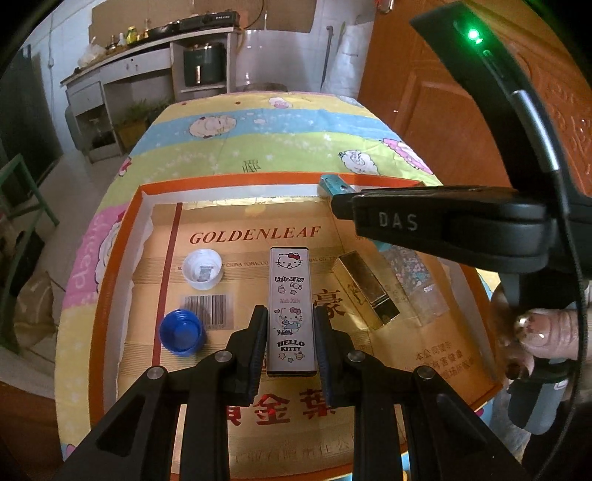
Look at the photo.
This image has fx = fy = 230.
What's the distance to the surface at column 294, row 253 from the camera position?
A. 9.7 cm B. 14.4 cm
B
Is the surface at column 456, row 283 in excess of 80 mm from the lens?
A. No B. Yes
B
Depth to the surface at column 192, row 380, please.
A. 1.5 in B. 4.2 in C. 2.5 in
C
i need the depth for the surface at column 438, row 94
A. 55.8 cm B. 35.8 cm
B
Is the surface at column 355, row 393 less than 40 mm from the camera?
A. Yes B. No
B
